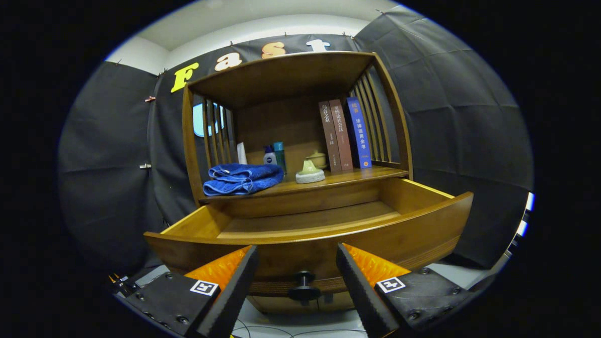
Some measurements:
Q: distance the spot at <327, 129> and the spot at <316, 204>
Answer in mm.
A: 268
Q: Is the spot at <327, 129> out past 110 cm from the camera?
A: Nope.
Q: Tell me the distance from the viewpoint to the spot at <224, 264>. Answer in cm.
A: 9.2
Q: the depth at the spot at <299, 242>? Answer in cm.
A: 13.4
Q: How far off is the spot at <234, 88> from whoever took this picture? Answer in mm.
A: 450
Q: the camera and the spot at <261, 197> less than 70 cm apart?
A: Yep.
